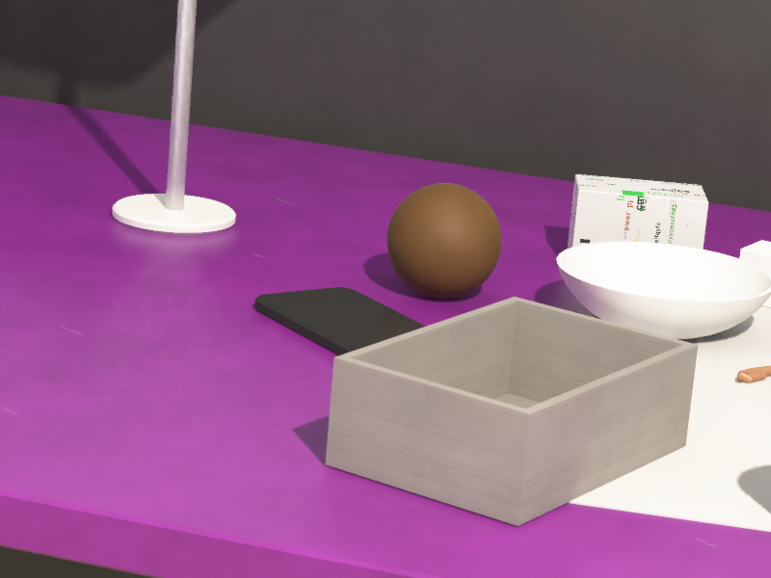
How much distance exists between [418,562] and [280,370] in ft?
0.932

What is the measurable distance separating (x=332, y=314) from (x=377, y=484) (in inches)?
10.55

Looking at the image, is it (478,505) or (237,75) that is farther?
(237,75)

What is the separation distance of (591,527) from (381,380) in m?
0.126

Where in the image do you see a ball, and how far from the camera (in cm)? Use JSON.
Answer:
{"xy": [443, 240], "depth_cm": 156.2}

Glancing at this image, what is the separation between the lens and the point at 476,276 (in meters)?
1.578

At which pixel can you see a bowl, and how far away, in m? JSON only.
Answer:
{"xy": [667, 281], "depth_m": 1.628}

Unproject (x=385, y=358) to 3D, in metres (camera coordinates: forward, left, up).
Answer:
(1.296, 0.000, -0.036)

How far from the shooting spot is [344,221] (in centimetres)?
177.4

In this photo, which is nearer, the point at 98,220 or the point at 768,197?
the point at 98,220

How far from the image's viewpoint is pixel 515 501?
1219 millimetres

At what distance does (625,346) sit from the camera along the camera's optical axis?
4.468 ft

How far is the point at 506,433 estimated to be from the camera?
47.84 inches

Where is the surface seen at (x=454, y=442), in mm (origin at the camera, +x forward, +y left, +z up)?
(1234, -34, -75)

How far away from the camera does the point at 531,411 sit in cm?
120.9

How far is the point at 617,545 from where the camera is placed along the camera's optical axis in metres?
1.210

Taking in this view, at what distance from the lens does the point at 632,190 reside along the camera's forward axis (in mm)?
1692

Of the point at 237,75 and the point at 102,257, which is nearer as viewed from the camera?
the point at 102,257

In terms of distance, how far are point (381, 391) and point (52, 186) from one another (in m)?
0.607
